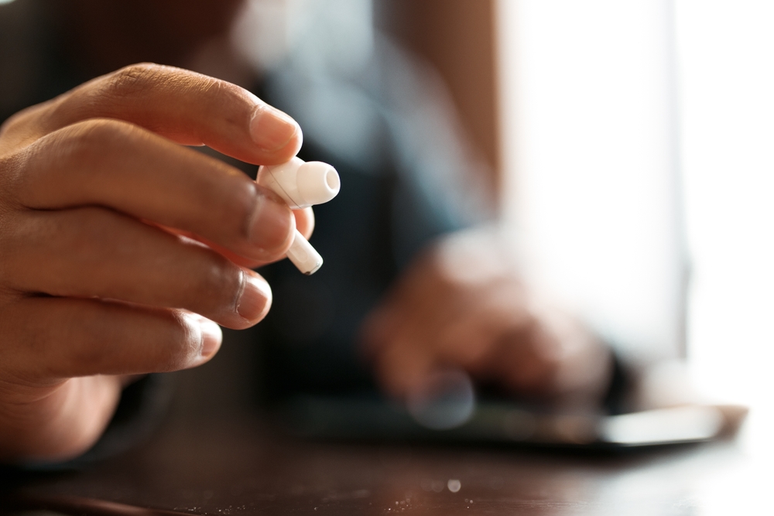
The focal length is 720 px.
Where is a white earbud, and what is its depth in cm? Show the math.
Pixel: (299, 196)
Endpoints: (298, 158), (309, 274)
Size in pixels = √((309 - 298)² + (274 - 158)²) = 117 px
Actual size ≈ 2.9 cm
Distance = focal length × actual size / size in pixels = 720 × 2.9 / 117 = 17.8 cm
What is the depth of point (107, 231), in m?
0.17
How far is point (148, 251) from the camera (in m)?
0.17
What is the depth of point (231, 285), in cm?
17.6
